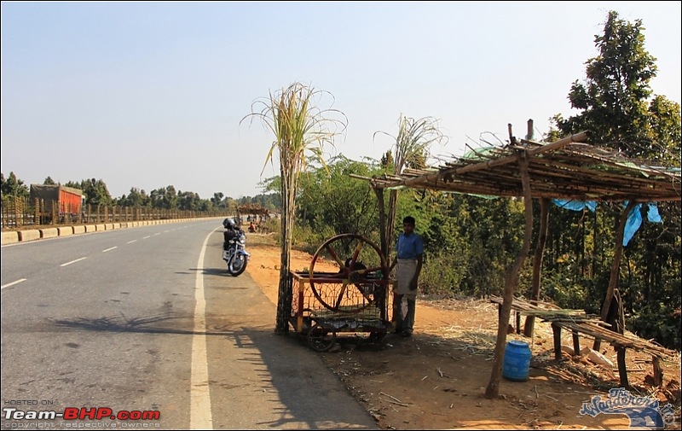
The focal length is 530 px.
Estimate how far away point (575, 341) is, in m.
7.016
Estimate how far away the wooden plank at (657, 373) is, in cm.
572.7
